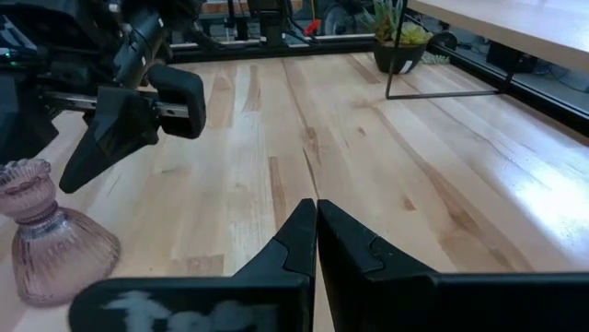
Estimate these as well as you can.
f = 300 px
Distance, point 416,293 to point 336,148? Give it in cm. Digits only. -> 33.3
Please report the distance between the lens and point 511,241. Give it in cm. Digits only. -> 24.6
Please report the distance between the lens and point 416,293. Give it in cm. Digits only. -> 4.2
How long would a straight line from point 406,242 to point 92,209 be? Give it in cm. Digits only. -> 29.3
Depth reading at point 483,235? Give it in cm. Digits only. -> 25.2
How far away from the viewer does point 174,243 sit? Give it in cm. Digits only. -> 25.3
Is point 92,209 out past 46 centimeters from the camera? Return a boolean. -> false
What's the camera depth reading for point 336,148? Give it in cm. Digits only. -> 37.1
